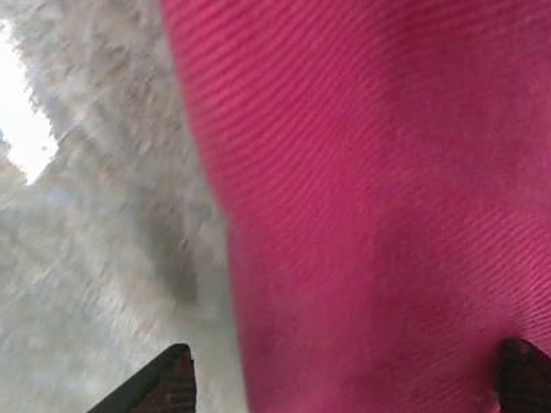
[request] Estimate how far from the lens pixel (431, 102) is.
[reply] It's about 8.1 cm away.
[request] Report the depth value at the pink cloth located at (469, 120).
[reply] It's 8.3 cm away.
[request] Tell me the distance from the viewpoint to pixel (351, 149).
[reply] The depth is 8.4 cm.
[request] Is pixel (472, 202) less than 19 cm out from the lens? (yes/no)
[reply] yes
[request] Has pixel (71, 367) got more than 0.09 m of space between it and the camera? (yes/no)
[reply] yes
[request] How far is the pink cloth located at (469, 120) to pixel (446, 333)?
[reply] They're about 4.5 cm apart.
